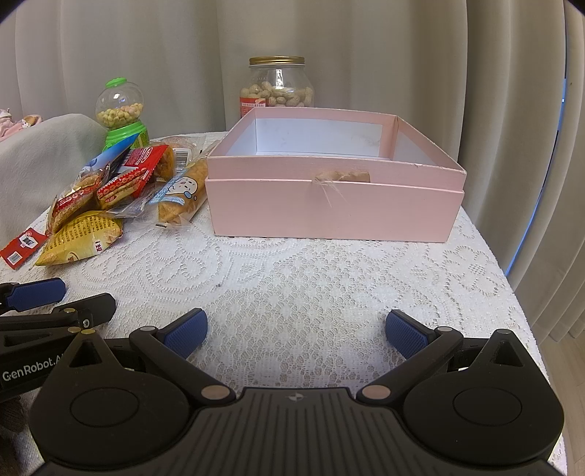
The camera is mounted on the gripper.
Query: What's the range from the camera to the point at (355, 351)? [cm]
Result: 13.3 cm
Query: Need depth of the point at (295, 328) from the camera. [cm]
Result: 14.6 cm
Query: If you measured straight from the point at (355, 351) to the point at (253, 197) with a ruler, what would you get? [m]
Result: 0.124 m
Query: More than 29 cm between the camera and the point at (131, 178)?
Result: Nope
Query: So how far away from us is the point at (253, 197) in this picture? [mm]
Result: 194 mm
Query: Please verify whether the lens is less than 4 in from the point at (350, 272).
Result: Nope
